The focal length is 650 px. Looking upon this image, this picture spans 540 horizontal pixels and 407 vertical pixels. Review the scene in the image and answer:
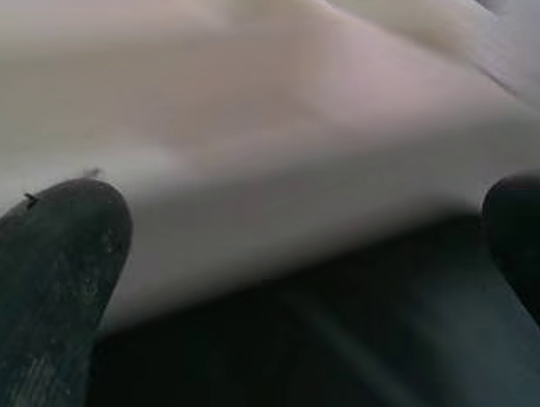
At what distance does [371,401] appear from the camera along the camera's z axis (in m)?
0.136

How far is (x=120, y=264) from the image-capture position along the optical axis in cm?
9.4

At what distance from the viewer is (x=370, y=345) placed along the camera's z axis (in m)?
0.146

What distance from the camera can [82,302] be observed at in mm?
79

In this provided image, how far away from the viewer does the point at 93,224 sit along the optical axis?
0.085 metres

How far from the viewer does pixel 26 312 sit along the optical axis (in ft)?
0.217

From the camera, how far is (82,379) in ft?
0.266

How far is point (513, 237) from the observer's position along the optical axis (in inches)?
3.68
